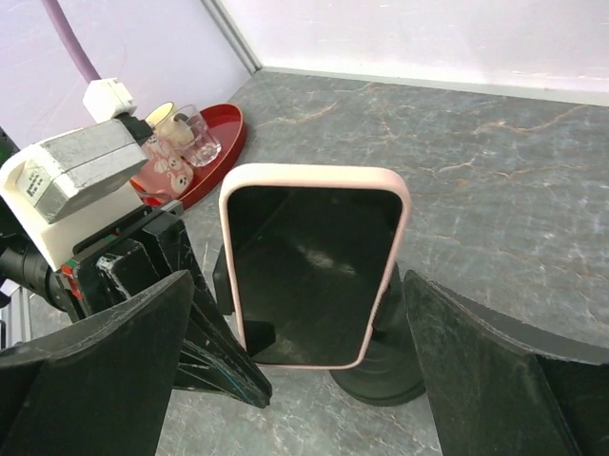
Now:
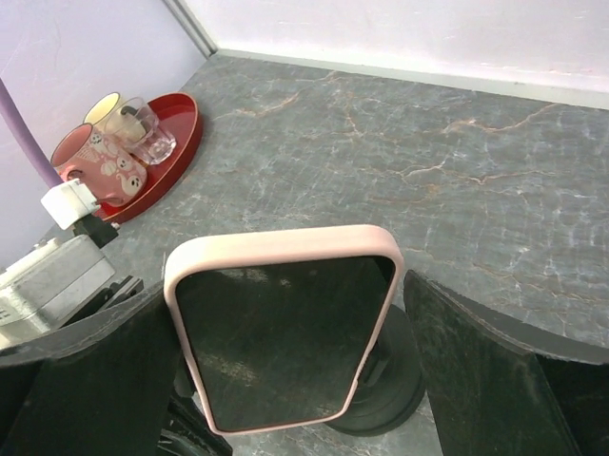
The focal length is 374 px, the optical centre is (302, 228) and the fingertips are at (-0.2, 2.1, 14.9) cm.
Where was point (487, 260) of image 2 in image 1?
[513, 245]
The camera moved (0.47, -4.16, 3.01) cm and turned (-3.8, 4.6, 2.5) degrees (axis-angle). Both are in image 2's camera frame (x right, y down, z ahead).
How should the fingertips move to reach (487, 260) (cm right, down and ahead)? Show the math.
Match in image 1: (513, 245)
Lens distortion: small
Without the rotation = (513, 245) rotated by (3.8, -4.6, -2.5) degrees = (475, 212)
Disparity in y = 212 - 260 = -48 px
Pixels from centre = 212 - 228 = -16 px
Depth = (focal length * move down - pixels from centre * move ahead) / disparity = (374 * (-4.16) - (-16) * 3.01) / (-48) = (-1555.84 - (-48.16)) / (-48) = -1507.68 / (-48) = 31.4 cm
Right of the camera = (x - centre x) * depth / focal length = (487 - 302) * 31.4 / 374 = 15.5 cm
Down from the camera = (y - centre y) * depth / focal length = (260 - 228) * 31.4 / 374 = 2.7 cm
From the fingertips = (right, down, depth) - fingertips = (15.5, 2.7, 31.4) - (-0.2, 2.1, 14.9) = (15.7, 0.6, 16.5) cm
Between the fingers? no
